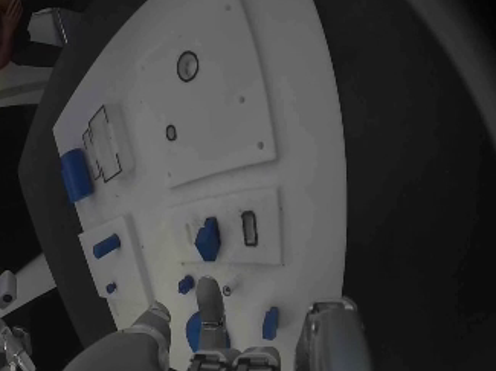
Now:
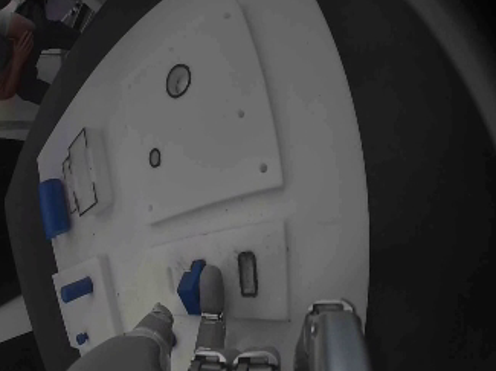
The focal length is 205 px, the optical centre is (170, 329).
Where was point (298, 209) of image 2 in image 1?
[289, 178]
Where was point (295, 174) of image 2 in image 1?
[286, 149]
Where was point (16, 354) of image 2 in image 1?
[39, 314]
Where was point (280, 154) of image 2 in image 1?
[274, 133]
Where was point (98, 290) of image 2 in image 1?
[125, 245]
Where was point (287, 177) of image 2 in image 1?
[280, 153]
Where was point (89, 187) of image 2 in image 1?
[112, 156]
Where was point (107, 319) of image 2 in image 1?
[134, 269]
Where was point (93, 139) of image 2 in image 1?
[113, 114]
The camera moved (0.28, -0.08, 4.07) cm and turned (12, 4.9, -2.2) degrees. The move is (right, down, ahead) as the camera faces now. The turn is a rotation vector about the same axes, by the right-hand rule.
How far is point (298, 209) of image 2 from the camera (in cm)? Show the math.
In image 1: (289, 178)
Lens distortion: too large to triangulate
Estimated depth ≈ 9.7 cm
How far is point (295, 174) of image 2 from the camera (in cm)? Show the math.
In image 1: (286, 149)
Lens distortion: too large to triangulate
Estimated depth ≈ 9.1 cm
